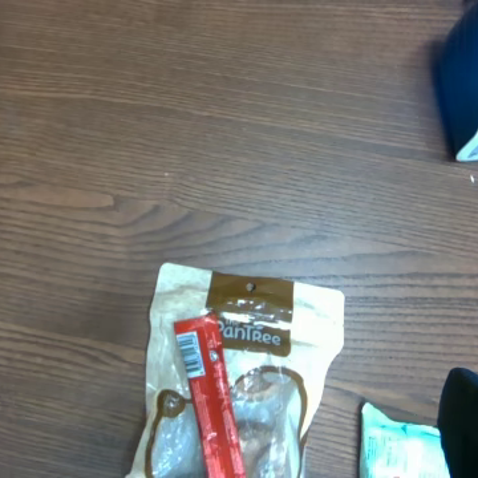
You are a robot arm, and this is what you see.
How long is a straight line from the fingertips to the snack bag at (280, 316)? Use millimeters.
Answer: 255 millimeters.
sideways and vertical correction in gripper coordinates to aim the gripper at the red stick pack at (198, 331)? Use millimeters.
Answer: Left 7 millimeters / down 133 millimeters.
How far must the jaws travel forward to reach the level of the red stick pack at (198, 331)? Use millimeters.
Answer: 192 millimeters.
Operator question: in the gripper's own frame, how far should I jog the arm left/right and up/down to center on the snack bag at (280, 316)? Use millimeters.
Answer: Right 58 millimeters / down 132 millimeters.
